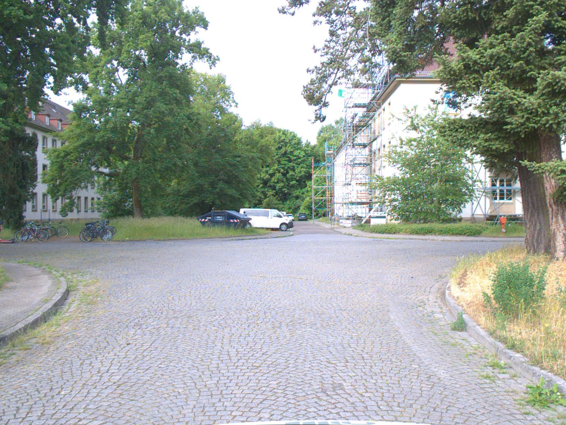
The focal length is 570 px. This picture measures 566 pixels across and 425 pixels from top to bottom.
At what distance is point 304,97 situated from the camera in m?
16.6

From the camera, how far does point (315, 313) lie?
8749 millimetres

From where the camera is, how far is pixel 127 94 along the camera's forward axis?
53.5 m

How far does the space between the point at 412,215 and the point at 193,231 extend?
62.7 feet

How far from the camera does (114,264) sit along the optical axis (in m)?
18.4

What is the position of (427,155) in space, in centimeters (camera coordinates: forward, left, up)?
(4025, -1027, 387)

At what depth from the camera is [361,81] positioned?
14.7 metres

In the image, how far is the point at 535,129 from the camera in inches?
520

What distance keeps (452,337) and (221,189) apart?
216 feet

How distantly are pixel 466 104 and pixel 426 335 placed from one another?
14929mm

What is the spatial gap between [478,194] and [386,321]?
136 feet

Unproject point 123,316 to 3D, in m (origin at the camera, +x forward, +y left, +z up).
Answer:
(9.01, 2.49, -1.54)

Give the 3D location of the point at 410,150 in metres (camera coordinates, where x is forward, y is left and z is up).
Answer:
(46.87, -10.58, 4.86)

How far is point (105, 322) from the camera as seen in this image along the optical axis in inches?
336

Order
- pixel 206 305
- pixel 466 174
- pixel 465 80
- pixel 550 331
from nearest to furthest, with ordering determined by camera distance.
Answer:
pixel 550 331, pixel 206 305, pixel 465 80, pixel 466 174

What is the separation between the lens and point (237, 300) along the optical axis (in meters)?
10.3

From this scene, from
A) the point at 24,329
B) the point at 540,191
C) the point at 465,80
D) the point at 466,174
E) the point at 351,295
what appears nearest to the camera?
the point at 24,329

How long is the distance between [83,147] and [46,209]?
2372 cm

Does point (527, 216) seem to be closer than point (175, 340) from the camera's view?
No

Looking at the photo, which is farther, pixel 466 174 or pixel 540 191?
pixel 466 174

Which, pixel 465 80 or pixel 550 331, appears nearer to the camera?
pixel 550 331

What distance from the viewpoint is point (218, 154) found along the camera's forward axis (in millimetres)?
75096

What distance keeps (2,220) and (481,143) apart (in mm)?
34928
